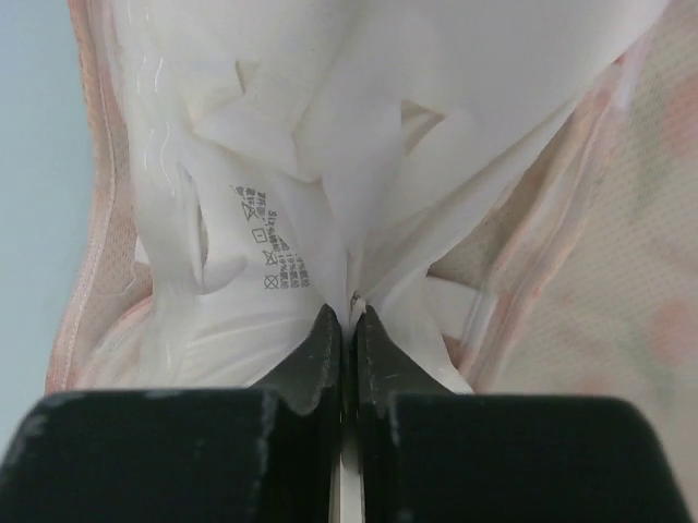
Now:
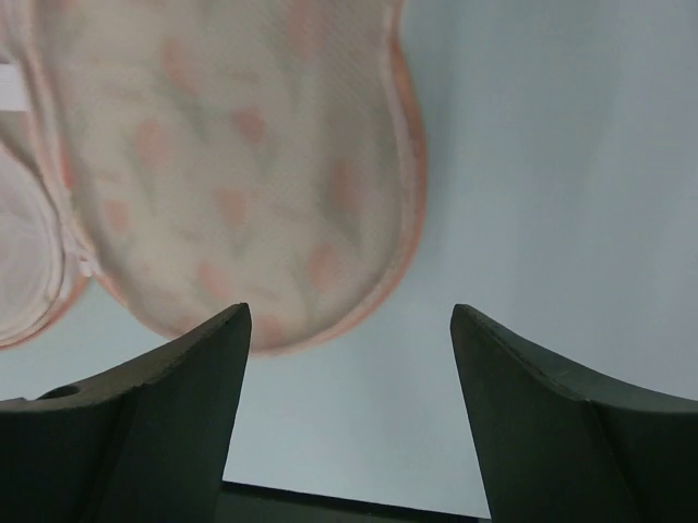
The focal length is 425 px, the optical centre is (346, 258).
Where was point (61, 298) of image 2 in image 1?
out of view
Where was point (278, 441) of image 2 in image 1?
out of view
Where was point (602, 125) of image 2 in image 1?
out of view
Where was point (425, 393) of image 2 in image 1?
out of view
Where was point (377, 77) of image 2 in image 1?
out of view
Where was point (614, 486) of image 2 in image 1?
on the gripper
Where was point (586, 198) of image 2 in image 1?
out of view
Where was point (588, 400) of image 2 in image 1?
on the gripper
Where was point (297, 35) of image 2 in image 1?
out of view
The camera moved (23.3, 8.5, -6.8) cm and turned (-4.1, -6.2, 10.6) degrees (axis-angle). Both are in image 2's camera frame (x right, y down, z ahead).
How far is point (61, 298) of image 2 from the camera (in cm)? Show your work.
In image 1: out of view, so can't triangulate
Estimated depth ≈ 27.6 cm
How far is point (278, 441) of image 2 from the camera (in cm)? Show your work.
In image 1: out of view, so can't triangulate
Estimated depth ≈ 30.4 cm
